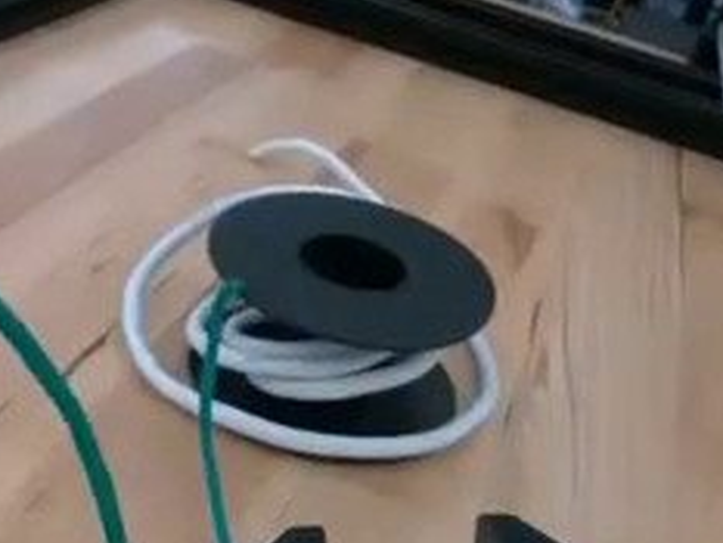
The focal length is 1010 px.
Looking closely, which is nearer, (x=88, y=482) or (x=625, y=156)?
(x=88, y=482)

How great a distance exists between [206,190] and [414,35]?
0.677 feet

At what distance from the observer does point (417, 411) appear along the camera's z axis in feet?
0.774

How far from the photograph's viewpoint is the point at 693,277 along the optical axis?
35.8 centimetres

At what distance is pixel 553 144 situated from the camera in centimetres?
44.2

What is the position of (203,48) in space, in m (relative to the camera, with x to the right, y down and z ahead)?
(-0.068, -0.094, 0.440)

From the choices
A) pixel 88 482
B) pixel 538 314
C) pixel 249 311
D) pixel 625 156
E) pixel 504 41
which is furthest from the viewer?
pixel 504 41

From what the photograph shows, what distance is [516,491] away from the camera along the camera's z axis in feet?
0.753

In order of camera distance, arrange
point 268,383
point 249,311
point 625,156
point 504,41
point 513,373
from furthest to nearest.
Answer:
point 504,41 > point 625,156 > point 513,373 > point 249,311 > point 268,383

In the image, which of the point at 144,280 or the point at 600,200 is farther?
the point at 600,200

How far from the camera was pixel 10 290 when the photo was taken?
0.248 metres

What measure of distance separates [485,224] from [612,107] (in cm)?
16.1

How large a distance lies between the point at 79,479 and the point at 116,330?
55 mm

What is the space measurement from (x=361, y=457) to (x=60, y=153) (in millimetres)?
159

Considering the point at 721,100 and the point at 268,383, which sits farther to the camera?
the point at 721,100

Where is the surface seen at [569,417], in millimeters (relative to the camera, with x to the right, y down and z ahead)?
(54, 38, 261)

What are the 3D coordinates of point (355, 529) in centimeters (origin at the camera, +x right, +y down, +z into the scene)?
(-0.1, 5.3, 20.4)

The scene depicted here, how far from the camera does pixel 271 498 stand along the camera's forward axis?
0.207 metres

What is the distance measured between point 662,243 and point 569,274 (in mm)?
59

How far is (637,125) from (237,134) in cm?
20.7

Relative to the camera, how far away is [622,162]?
1.456 ft

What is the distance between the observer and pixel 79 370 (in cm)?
22.7

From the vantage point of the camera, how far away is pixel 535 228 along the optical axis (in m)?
0.363
